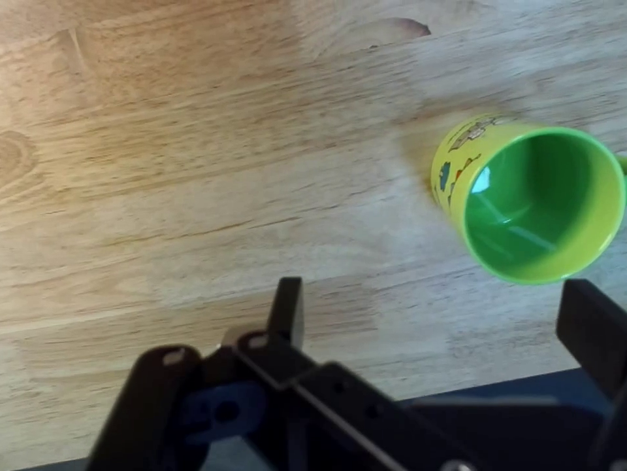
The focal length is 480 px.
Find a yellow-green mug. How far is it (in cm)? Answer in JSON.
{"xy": [534, 188], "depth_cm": 33.1}
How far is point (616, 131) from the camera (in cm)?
33.0
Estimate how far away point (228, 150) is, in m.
0.332
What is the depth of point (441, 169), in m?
0.303
